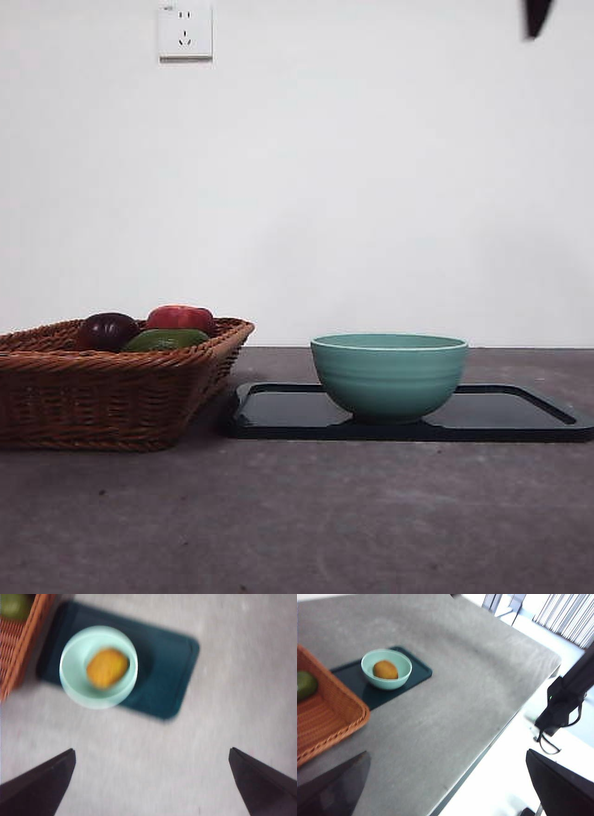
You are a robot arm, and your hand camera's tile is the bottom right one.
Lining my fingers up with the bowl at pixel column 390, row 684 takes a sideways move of 0.145 m to the left.
